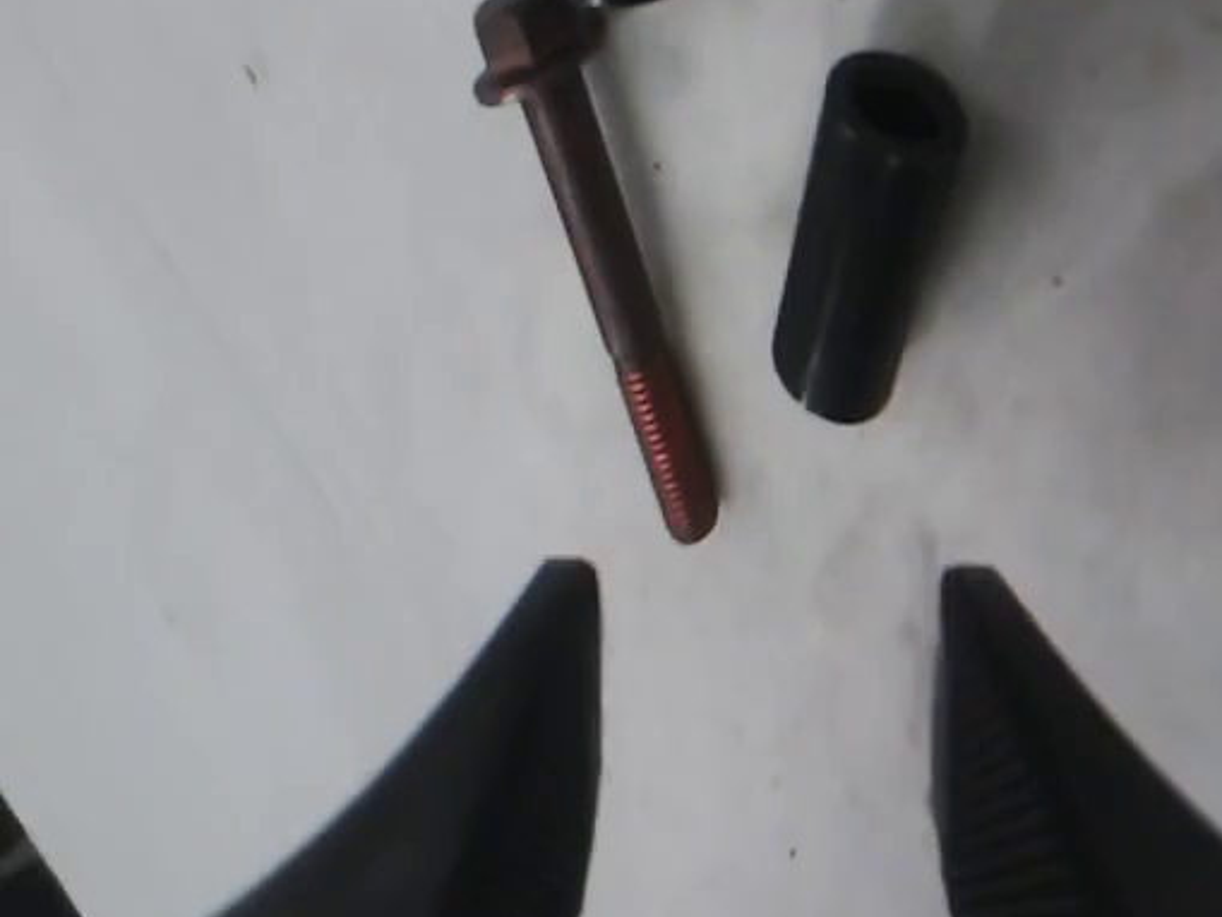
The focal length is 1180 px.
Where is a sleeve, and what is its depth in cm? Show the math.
Location: (867, 236)
Opposite edges: (831, 422), (909, 55)
Size in the image = √((909 − 831)² + (422 − 55)²) = 375 px
True size ≈ 4.3 cm
Depth = focal length × true size / size in the image = 1180 × 4.3 / 375 = 13.5 cm
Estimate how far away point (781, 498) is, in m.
0.172
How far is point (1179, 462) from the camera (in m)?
0.135
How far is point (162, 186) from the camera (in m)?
0.221
